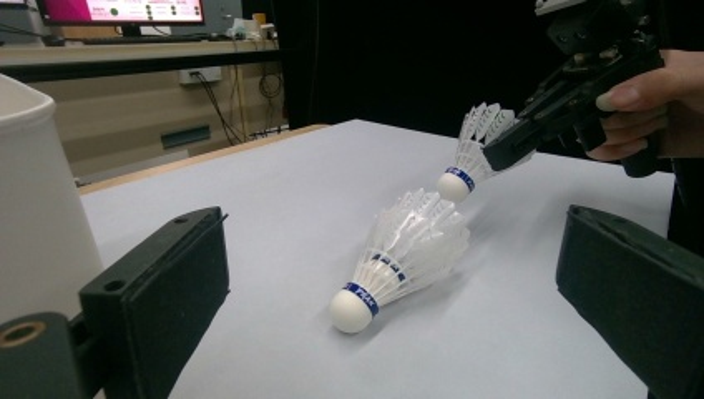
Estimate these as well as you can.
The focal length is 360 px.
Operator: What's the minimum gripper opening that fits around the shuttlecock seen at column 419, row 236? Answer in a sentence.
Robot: The breadth of the shuttlecock seen at column 419, row 236 is about 4.8 centimeters.
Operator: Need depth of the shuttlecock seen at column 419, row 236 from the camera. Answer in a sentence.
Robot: The shuttlecock seen at column 419, row 236 lies at roughly 24.0 centimeters from the camera.
